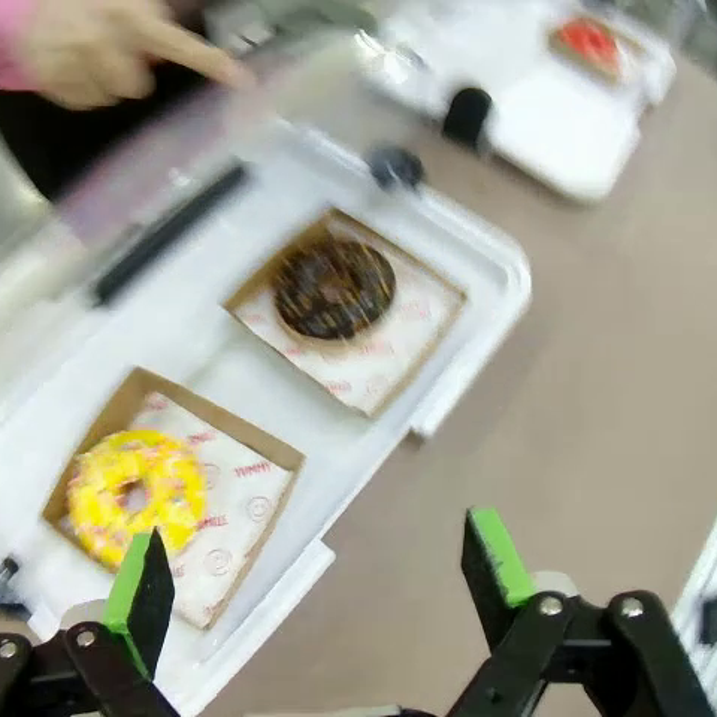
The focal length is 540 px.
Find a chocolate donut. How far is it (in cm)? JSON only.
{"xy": [335, 287], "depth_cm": 39.8}
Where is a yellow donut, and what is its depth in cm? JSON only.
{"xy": [148, 459], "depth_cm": 34.5}
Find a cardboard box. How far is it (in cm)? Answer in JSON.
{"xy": [139, 384], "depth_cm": 37.9}
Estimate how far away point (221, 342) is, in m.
0.413
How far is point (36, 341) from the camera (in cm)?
22.1
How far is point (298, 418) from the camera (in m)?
0.386
